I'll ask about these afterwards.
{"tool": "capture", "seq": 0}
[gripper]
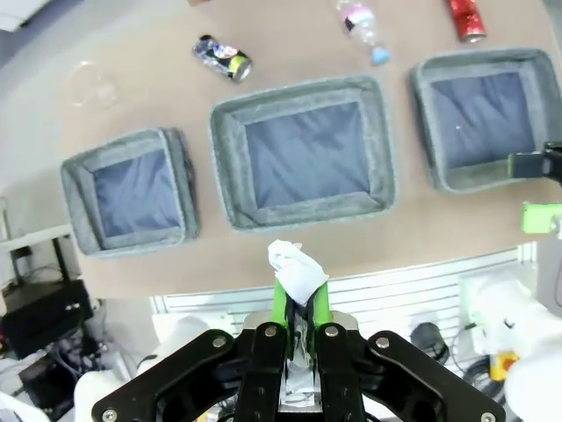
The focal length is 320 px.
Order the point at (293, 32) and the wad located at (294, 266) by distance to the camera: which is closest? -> The wad located at (294, 266)
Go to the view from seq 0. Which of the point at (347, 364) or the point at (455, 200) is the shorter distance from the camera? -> The point at (347, 364)
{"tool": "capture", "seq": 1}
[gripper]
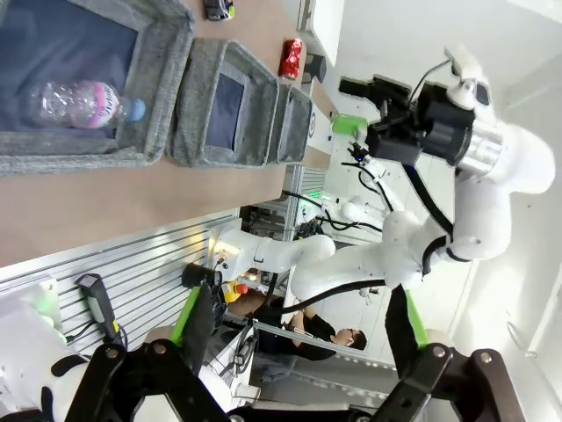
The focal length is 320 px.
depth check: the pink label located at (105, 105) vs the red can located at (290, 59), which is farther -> The red can
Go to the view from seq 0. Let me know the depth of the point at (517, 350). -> 0.478 metres
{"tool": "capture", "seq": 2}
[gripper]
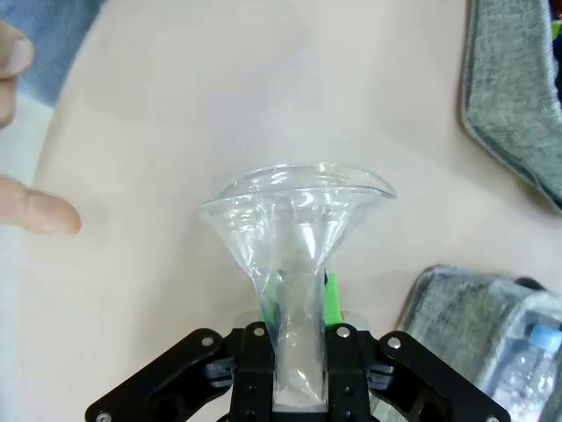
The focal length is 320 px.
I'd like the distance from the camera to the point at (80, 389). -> 0.169 metres
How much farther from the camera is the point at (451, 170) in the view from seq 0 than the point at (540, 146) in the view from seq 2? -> 0.363 metres
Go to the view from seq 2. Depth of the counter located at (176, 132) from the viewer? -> 0.169 metres
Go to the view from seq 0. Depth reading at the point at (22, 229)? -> 1.890 metres
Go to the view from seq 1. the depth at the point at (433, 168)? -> 3.204 metres
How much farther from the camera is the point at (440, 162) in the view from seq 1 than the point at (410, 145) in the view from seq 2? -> 2.973 metres
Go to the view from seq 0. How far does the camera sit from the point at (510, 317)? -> 0.520 metres
